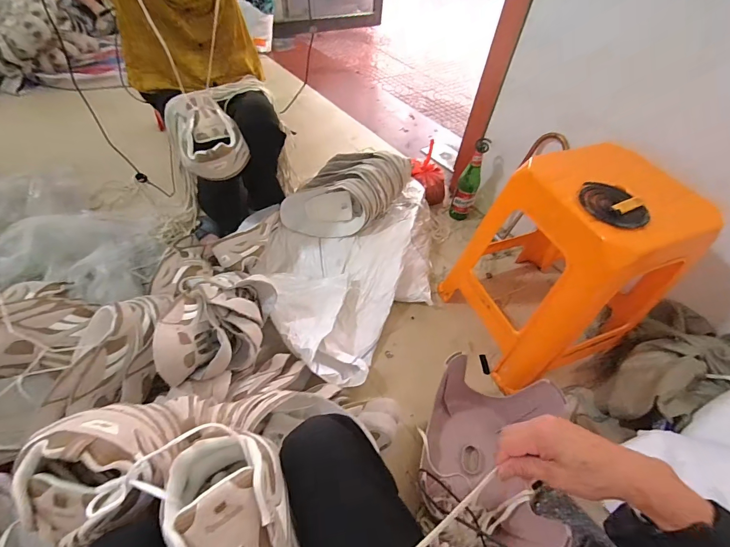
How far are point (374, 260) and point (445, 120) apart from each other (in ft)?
4.223

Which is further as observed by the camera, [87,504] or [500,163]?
[500,163]

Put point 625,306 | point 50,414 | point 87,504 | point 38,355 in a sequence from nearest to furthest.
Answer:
1. point 87,504
2. point 50,414
3. point 38,355
4. point 625,306

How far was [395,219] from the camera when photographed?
111.0 cm

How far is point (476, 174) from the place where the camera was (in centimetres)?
120.3

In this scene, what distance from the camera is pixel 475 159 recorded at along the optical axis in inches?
45.44

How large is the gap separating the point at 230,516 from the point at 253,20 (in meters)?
2.528

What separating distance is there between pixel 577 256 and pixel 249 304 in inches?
26.15

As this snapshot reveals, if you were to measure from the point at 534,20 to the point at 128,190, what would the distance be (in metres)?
1.499

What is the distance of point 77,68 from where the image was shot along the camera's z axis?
6.629 ft

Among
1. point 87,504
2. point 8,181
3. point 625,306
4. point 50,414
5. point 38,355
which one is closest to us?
point 87,504

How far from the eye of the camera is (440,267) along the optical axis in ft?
3.796

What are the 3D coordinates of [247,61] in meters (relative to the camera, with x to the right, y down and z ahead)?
(-0.372, -0.670, 1.104)

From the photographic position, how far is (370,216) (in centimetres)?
105.6

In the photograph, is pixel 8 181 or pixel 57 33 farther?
pixel 57 33

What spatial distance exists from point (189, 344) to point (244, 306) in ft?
0.430

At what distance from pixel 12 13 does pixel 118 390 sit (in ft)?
7.686

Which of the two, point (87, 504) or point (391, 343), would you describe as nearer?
point (87, 504)

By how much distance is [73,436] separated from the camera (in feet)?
1.225

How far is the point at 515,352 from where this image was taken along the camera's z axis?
0.841 meters

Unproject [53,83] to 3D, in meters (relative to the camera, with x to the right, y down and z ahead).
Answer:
(-1.793, -1.093, 2.008)

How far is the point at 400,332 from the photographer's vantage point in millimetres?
990

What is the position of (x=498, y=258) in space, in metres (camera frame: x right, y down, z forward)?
(0.459, -0.050, 1.199)
